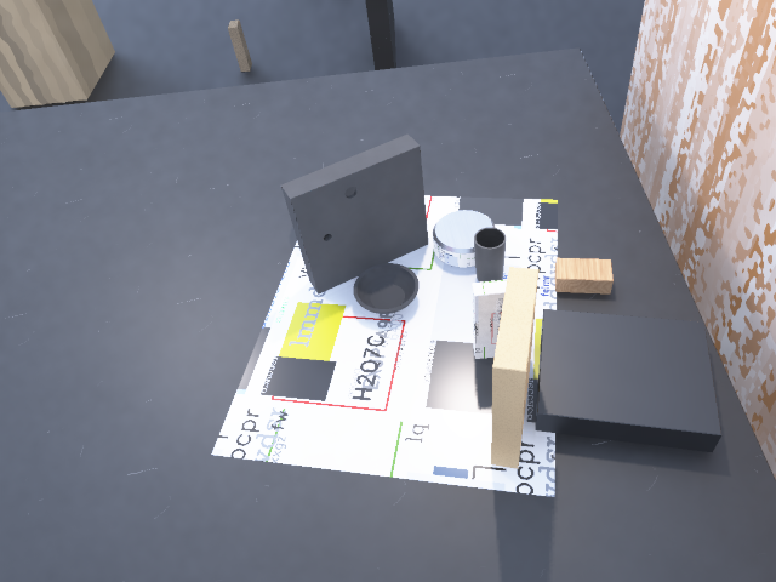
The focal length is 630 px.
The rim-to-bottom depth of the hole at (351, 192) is 0.5 cm.
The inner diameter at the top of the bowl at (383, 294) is 7.5 cm.
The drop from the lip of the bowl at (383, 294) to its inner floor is 1.9 cm.
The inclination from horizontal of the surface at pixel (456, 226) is 0 degrees.
